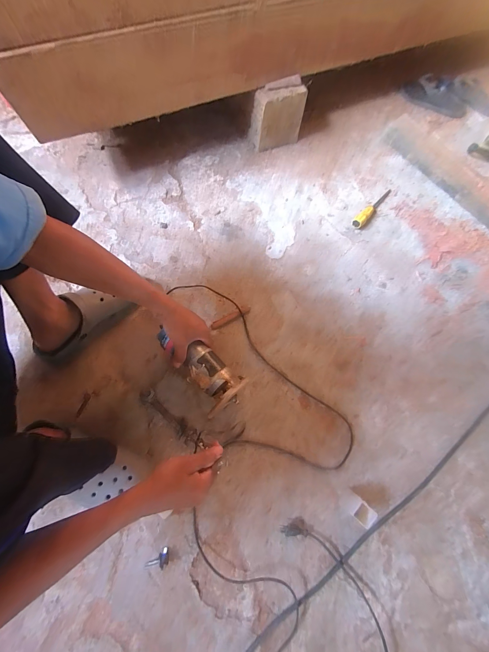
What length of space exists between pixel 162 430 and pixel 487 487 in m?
0.68

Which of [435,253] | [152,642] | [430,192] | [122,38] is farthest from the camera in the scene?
[430,192]

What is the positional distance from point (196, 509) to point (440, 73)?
158.6 centimetres

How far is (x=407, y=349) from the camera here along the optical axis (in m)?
0.63

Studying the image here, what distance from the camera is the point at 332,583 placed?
47.5cm

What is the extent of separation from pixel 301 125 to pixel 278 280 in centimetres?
62.3

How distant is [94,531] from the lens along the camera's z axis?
0.32 meters

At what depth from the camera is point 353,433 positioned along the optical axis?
56.0 cm

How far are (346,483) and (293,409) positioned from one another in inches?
6.74

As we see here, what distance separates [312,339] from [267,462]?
0.29 m

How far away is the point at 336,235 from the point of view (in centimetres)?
74.7

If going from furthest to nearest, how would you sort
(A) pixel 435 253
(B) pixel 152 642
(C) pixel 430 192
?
(C) pixel 430 192
(A) pixel 435 253
(B) pixel 152 642

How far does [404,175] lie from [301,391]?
0.79m

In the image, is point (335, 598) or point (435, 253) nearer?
point (335, 598)

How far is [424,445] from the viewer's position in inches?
21.88

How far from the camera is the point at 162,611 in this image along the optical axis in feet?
1.45

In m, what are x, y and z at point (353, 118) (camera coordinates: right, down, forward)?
(0.385, -0.731, 0.916)

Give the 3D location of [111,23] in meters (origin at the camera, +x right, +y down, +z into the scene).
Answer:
(-0.272, -0.618, 0.532)

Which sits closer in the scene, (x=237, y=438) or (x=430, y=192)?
(x=237, y=438)

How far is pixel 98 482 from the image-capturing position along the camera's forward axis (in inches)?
18.28

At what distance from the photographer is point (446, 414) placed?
1.883 feet

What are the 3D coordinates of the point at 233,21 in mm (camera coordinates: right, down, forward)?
(-25, -687, 588)

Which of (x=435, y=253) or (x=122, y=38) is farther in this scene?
(x=435, y=253)
